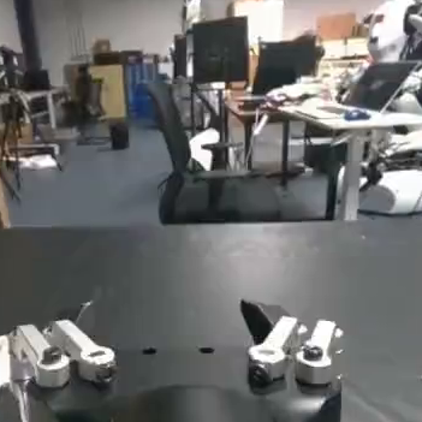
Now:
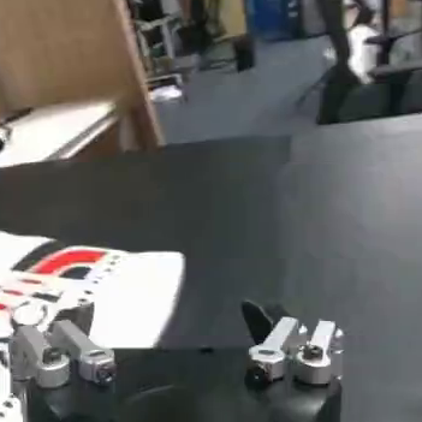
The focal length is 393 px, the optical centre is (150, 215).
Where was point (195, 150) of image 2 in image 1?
[3, 237]
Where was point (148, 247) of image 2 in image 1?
out of view
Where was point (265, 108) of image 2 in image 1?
[130, 188]
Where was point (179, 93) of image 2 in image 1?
[54, 163]
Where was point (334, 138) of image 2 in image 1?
[115, 240]
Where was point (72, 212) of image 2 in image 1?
out of view
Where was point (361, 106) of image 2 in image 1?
[191, 201]
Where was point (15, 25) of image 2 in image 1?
out of view
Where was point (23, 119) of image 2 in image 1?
out of view
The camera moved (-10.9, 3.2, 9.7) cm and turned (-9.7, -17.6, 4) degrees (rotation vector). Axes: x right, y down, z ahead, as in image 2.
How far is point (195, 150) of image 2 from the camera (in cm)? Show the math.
Match in image 1: (3, 237)
Lens distortion: small
Without the rotation = (3, 237) rotated by (9.7, 17.6, -4) degrees = (129, 176)
Disparity in x = 129 - 195 = -66 px
Pixels from centre = 129 - 150 = -21 px
Depth = (focal length * move right - pixels from centre * move ahead) / disparity = (393 * (-10.9) - (-21) * 9.7) / (-66) = (-4283.7 - (-203.7)) / (-66) = -4080 / (-66) = 61.8 cm
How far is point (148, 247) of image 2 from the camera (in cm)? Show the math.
Match in image 1: out of view, so can't triangulate
Estimated depth: about 41.0 cm
